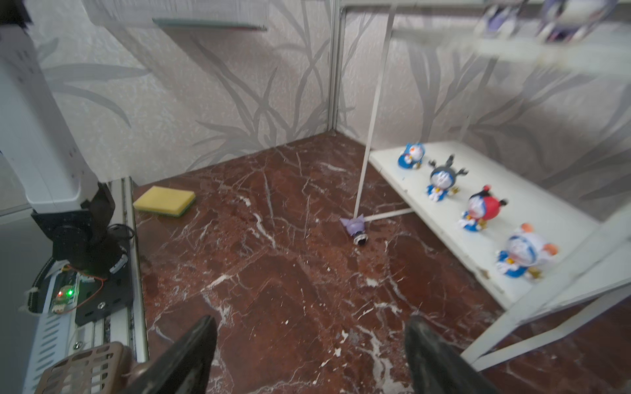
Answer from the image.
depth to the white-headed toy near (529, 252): 19.3 cm
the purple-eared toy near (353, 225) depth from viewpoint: 45.8 cm
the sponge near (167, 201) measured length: 12.5 cm
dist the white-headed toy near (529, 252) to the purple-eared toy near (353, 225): 28.3 cm
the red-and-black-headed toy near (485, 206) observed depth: 23.7 cm
